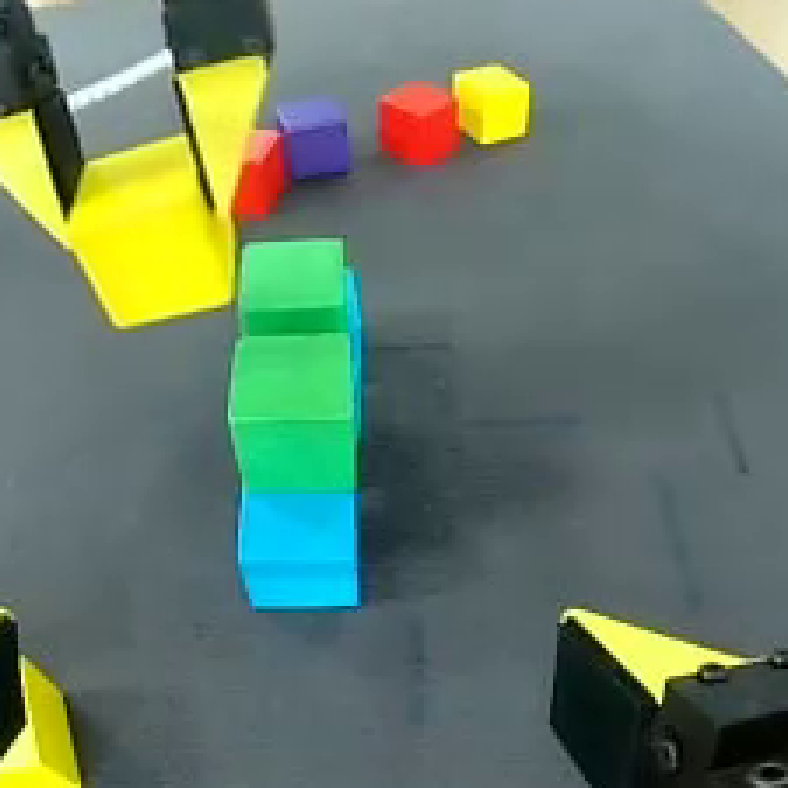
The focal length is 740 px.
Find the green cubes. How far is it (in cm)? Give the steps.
Location: (295, 408)
Endpoints: (292, 337), (292, 488)
Size in the image = 488 - 337 = 151 px
Real size ≈ 3.8 cm
Depth = focal length * real size / size in the image = 740 * 3.8 / 151 = 18.6 cm
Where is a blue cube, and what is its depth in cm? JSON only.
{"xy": [299, 541], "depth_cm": 18.5}
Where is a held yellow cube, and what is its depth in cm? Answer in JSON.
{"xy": [155, 232], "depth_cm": 15.6}
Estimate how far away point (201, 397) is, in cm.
26.1
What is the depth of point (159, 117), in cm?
42.6
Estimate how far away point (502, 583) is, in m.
0.201
